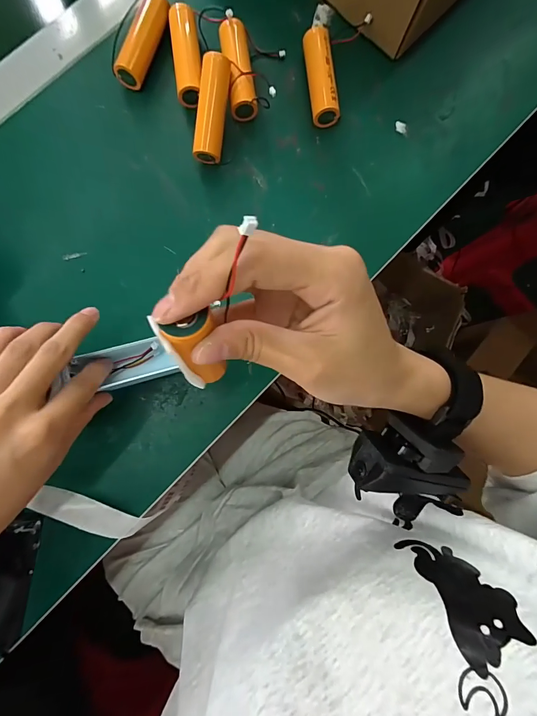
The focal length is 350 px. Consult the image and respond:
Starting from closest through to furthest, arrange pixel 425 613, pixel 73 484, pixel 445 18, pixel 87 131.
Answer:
pixel 425 613 < pixel 73 484 < pixel 87 131 < pixel 445 18

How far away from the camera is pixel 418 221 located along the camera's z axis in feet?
0.976

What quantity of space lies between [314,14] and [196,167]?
0.575 ft

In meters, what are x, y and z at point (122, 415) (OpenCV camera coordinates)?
(-0.110, 0.044, 0.266)

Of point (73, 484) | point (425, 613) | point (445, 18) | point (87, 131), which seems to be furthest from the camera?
point (445, 18)

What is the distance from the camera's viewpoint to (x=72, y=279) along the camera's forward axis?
0.272 m

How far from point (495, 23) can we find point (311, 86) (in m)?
0.190

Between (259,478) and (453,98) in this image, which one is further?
(259,478)

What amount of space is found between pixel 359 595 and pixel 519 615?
0.239 ft

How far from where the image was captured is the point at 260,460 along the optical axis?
17.83 inches

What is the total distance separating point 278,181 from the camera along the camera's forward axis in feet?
0.958

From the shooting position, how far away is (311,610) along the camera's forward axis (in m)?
0.199

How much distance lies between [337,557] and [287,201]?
0.885ft

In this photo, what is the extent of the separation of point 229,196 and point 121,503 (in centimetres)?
25.4

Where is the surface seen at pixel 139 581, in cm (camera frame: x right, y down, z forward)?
(-15.1, 26.1, 41.0)

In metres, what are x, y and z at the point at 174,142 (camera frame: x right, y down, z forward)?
(-0.078, -0.179, 0.291)

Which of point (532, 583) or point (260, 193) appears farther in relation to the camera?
point (260, 193)

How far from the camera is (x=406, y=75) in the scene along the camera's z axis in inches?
12.20

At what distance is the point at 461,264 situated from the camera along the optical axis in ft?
3.059

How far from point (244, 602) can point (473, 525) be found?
16.7 cm

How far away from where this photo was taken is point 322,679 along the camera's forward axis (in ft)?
0.579

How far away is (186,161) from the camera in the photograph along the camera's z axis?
0.949 feet

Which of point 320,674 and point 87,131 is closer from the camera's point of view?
point 320,674
